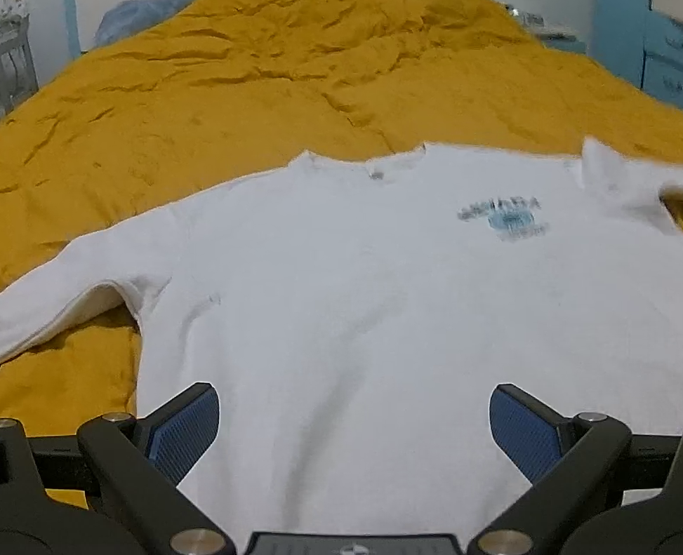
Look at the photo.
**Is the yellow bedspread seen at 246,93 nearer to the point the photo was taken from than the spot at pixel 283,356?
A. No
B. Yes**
A

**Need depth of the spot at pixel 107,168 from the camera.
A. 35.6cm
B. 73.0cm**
B

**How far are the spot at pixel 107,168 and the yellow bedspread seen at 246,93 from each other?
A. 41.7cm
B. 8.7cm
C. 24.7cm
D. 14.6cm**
A

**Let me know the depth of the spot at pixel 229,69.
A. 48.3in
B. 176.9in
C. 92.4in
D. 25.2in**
A

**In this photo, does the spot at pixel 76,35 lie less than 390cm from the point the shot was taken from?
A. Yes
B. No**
A

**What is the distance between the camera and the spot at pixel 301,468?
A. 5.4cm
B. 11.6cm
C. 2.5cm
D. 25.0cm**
D

